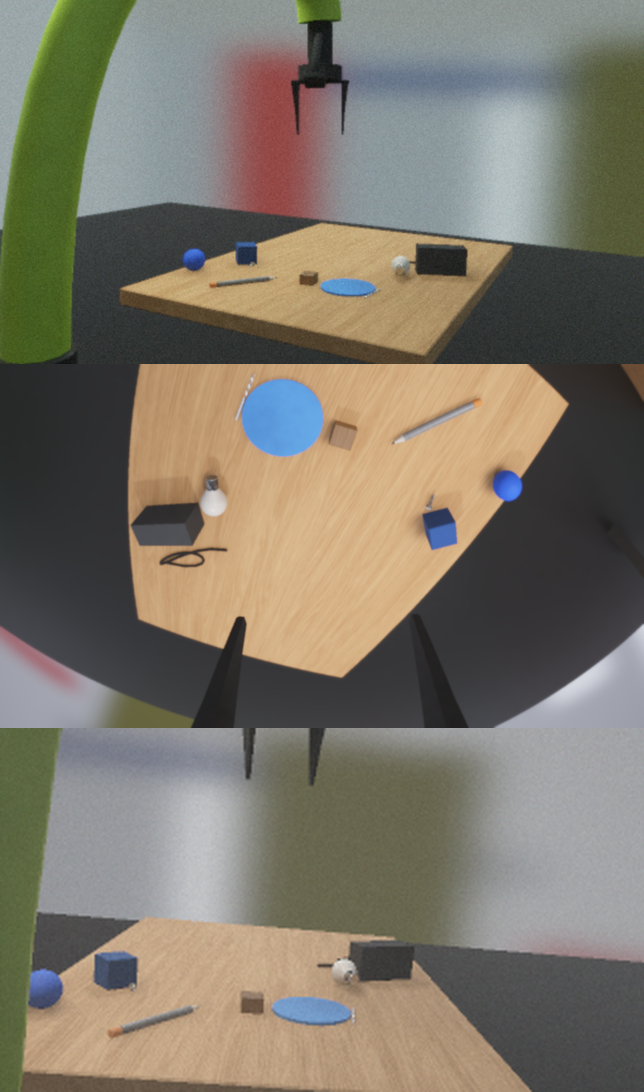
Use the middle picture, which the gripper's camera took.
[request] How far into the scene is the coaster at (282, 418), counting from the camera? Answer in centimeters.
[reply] It's roughly 33.2 centimeters from the lens.
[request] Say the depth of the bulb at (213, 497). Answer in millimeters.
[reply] About 374 millimeters from the camera.
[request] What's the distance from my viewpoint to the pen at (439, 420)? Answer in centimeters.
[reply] Roughly 31.9 centimeters.
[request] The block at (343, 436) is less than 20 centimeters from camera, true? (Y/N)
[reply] N
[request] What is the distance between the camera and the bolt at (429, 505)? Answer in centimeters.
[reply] 39.9 centimeters or so.
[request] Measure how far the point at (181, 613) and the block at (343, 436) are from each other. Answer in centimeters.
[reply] Close to 50.2 centimeters.
